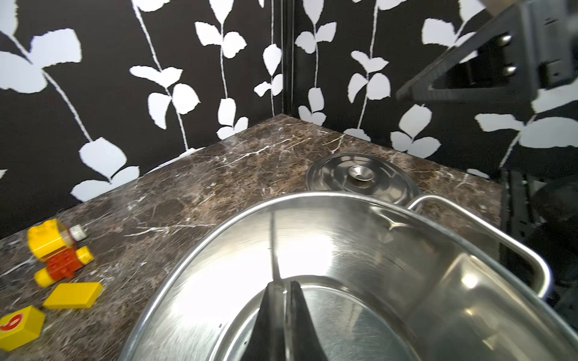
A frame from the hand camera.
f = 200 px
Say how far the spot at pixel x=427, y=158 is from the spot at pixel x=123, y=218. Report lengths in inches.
32.5
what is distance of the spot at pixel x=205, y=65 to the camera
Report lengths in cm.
58.3
